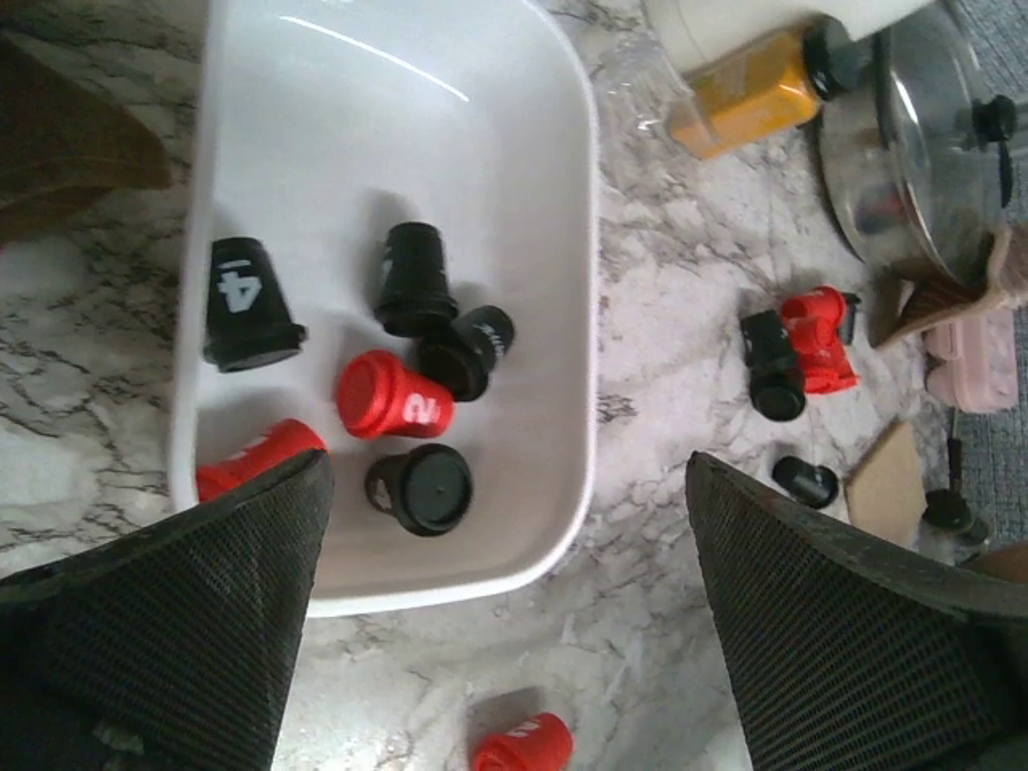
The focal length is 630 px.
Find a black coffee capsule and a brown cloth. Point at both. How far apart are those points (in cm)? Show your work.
Black coffee capsule: pixel (251, 330), depth ≈ 21.3 cm
Brown cloth: pixel (73, 148), depth ≈ 17.0 cm
Difference across the image ≈ 5.6 cm
Depth difference = 21.3 − 17.0 = 4.3 cm
Distance = √(difference across the image² + depth difference²) = √(5.6² + 4.3²) = 7.1 cm
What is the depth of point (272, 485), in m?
0.117
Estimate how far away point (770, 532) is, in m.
0.099
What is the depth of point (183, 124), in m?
0.233
